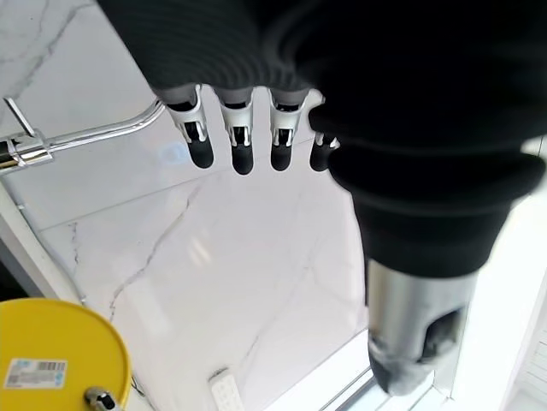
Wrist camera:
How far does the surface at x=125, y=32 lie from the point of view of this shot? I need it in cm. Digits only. 6.9
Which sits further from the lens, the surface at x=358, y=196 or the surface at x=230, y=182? surface at x=230, y=182
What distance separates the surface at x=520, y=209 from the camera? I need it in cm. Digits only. 135.7
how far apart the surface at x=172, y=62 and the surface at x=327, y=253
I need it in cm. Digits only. 83.2
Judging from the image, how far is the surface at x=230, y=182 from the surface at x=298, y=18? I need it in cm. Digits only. 58.5
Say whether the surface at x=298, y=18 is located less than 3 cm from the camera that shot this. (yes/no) No.
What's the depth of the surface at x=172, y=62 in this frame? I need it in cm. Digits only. 7.7
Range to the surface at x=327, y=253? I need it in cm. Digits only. 87.2
